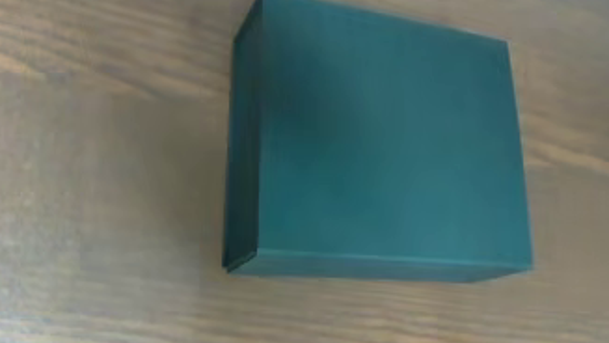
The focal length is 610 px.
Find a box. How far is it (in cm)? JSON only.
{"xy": [378, 172], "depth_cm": 39.6}
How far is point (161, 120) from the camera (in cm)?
44.1
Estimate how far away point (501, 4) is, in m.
0.608
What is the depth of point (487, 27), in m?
0.592
